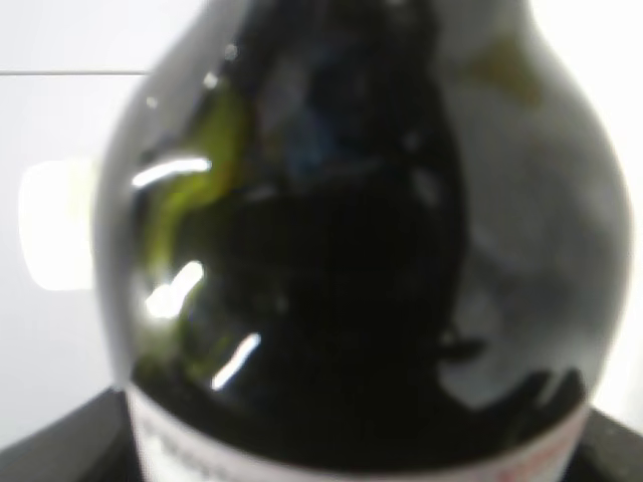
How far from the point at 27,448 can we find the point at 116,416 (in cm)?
1.2

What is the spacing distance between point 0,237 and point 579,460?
355mm

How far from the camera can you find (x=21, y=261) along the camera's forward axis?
12.72 inches

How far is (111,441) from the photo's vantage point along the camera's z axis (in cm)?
6.9

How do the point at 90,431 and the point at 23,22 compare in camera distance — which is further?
the point at 23,22

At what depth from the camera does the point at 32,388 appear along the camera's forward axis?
30.4cm

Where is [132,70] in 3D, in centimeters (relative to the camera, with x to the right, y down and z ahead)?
(-14.8, -12.1, 38.4)

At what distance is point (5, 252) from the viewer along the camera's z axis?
0.32 meters

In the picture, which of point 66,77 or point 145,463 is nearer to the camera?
point 145,463

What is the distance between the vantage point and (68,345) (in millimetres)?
316

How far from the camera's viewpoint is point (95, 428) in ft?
0.24

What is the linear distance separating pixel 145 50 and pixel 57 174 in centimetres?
27.0

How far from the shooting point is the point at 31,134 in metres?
0.35

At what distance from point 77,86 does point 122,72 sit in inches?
1.32

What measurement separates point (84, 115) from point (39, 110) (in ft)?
0.10

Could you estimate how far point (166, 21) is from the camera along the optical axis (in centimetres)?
39.5

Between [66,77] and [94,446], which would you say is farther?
[66,77]

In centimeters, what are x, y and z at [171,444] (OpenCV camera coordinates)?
(-2.7, 3.8, 8.7)

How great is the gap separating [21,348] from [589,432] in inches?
12.95

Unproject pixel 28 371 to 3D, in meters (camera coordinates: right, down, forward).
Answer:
(-0.182, 0.089, 0.306)

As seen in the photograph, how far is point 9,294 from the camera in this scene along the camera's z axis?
1.035ft
